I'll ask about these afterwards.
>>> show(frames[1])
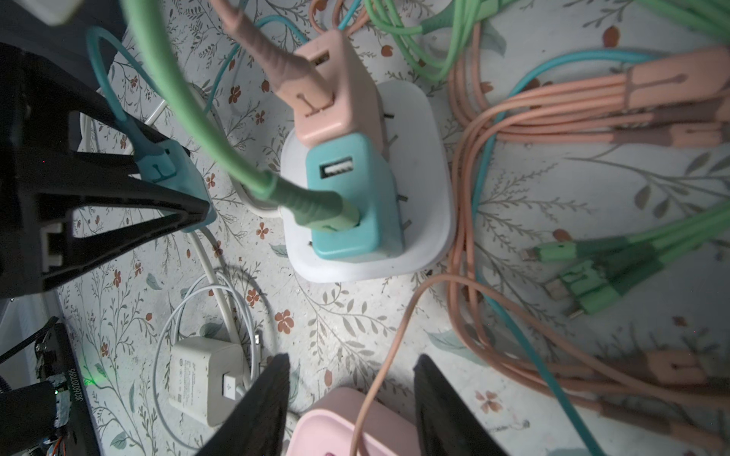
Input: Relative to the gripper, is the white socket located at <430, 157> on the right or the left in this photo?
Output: right
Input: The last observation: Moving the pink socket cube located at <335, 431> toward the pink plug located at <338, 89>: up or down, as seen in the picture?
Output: up
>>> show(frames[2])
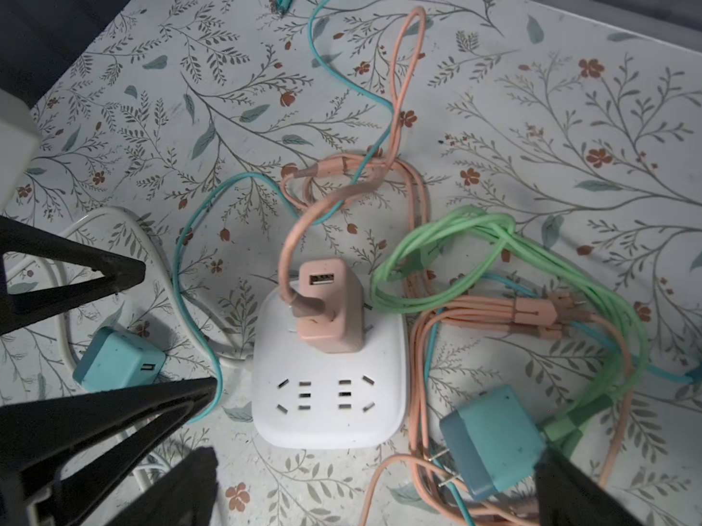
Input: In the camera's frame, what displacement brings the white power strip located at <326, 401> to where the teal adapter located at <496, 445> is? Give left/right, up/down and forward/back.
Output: right by 9 centimeters; down by 1 centimeter; back by 2 centimeters
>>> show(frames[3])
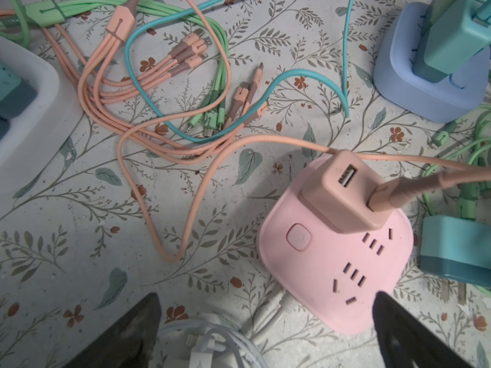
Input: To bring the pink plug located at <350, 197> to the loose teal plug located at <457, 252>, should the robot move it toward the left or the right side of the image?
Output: right
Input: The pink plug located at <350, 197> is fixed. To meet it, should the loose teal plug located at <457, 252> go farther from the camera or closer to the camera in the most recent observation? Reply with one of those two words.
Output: closer
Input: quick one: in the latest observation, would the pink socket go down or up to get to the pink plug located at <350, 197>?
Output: up
